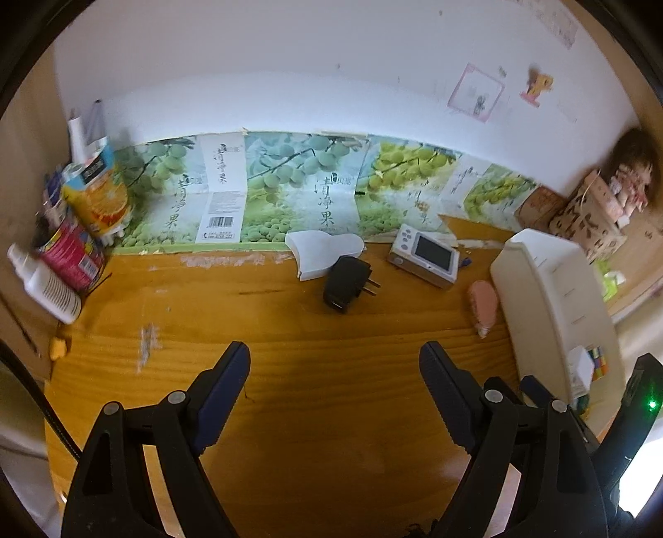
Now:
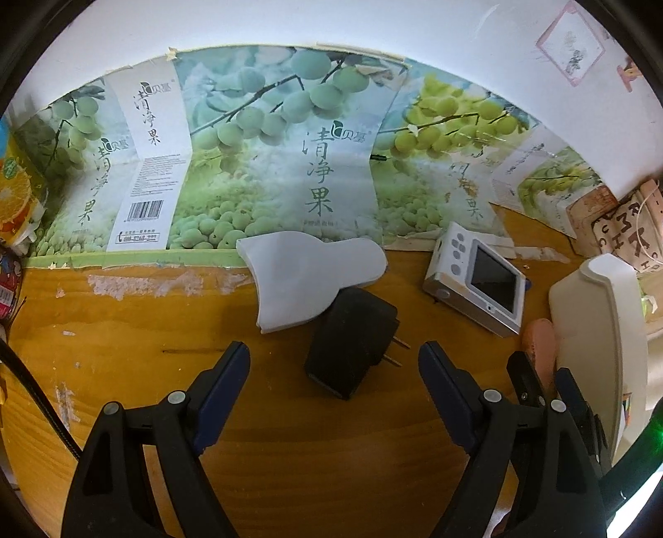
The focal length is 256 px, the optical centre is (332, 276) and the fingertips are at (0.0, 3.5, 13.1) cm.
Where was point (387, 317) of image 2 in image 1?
[364, 267]
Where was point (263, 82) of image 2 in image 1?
[293, 152]
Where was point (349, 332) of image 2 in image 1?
[345, 273]
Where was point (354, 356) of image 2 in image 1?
[347, 286]
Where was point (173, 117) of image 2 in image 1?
[237, 168]
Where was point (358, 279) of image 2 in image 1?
[349, 252]
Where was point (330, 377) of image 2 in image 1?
[337, 294]
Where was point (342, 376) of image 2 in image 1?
[342, 297]
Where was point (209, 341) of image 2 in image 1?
[270, 286]
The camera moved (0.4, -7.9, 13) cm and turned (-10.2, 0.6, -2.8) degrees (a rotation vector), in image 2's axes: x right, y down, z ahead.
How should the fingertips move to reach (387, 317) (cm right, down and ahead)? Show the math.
Same point in image 1: (364, 267)
Lens distortion: small
Without the rotation = (364, 267) rotated by (10.2, -0.6, 2.8) degrees = (363, 222)
Parallax in y = 222 - 317 = -95 px
Pixels from centre = 222 - 276 = -54 px
Depth = (focal length * move down - pixels from centre * move ahead) / parallax = (256 * (-7.9) - (-54) * 13) / (-95) = (-2022.4 - (-702)) / (-95) = -1320.4 / (-95) = 13.9 cm
Right of the camera = (x - centre x) * depth / focal length = (387 - 332) * 13.9 / 256 = 3.0 cm
Down from the camera = (y - centre y) * depth / focal length = (317 - 276) * 13.9 / 256 = 2.2 cm
Offset = (right, down, depth) - fingertips = (3.0, 2.2, 13.9) - (0.0, 3.5, 13.1) = (3.0, -1.3, 0.8) cm
Between the fingers? maybe
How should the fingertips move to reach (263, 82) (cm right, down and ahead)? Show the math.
Same point in image 1: (293, 152)
Lens distortion: too large to triangulate
Depth ≈ 13.3 cm
Right of the camera ≈ -4.7 cm
Down from the camera ≈ -13.3 cm
Offset = (right, down, depth) - fingertips = (-4.7, -13.3, 13.3) - (0.0, 3.5, 13.1) = (-4.7, -16.8, 0.2) cm
Between the fingers? no
